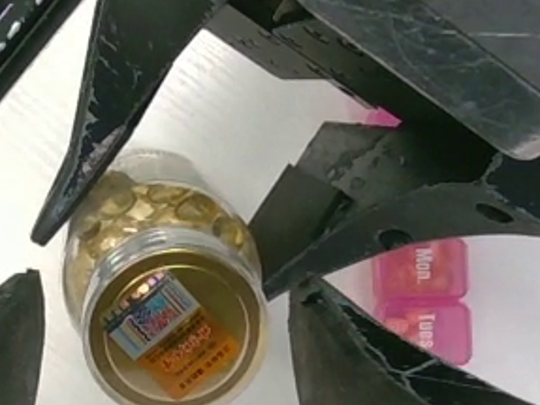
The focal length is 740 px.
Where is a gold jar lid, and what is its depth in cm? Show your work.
Location: (219, 300)
Edge pixels: (85, 330), (264, 330)
Size in the image = 264 - 85 = 179 px
True size ~ 3.7 cm
Depth = focal length * true size / size in the image = 740 * 3.7 / 179 = 15.3 cm
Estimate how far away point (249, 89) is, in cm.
33.8
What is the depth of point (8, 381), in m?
0.12
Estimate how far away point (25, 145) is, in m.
0.33
